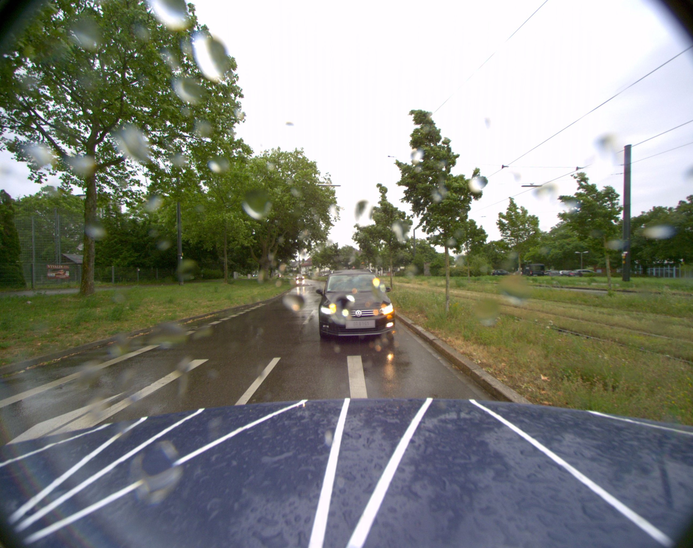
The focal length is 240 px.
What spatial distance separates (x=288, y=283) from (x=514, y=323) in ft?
93.4

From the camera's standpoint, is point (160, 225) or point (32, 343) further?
point (160, 225)

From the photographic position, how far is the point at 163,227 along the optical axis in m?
24.3

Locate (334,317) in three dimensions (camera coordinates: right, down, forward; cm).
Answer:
(-28, 86, 518)

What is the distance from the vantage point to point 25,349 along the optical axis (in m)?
5.15

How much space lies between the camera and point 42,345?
5394 mm

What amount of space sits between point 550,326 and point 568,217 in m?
9.36

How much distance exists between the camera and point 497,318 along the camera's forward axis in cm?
813

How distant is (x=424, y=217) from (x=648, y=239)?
45.2 meters

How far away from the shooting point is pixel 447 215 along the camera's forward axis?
282 inches

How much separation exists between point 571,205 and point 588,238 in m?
1.87

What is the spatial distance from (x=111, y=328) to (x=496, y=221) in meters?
21.8

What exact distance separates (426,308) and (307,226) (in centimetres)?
2350

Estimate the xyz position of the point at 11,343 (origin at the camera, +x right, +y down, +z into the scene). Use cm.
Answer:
(-726, 144, 525)

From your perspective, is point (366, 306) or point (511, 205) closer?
point (366, 306)

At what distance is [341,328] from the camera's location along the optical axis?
5.08 metres

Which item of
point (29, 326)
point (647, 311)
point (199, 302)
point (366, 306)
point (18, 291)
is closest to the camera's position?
point (366, 306)

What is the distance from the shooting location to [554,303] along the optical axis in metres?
11.6

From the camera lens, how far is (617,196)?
11402mm

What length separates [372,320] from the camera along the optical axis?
525 cm

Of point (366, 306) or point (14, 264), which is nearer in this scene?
point (366, 306)

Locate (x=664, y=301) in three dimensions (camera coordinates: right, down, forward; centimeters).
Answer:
(1164, 91, 895)

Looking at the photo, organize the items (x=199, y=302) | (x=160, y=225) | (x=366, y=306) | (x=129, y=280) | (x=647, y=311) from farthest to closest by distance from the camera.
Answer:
(x=160, y=225)
(x=129, y=280)
(x=199, y=302)
(x=647, y=311)
(x=366, y=306)
